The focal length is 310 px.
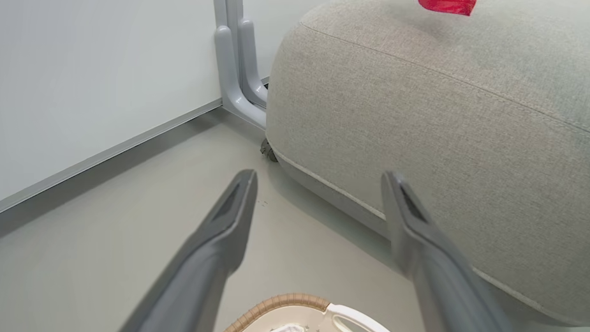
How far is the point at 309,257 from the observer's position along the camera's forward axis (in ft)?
1.782

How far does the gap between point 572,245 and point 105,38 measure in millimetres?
711

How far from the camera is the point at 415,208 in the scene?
0.314ft

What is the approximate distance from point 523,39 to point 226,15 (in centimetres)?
55.9

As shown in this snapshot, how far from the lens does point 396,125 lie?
388mm

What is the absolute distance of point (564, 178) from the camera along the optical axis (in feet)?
0.985

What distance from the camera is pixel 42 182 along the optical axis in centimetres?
53.5

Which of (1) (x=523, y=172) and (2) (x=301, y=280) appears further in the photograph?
(2) (x=301, y=280)

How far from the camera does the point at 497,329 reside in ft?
0.195

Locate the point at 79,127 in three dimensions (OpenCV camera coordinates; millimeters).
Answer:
(-369, -66, 547)

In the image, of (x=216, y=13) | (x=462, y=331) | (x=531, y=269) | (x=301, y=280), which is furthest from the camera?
(x=216, y=13)

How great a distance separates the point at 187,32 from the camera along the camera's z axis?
2.069 feet

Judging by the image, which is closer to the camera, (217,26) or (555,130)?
(555,130)

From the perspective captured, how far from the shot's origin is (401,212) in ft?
0.314

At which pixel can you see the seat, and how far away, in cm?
[474,135], 33.9 cm

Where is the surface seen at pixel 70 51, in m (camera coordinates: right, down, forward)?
(-0.344, -0.176, 0.491)

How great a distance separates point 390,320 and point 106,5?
0.665m

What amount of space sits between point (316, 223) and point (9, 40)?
54.2 centimetres
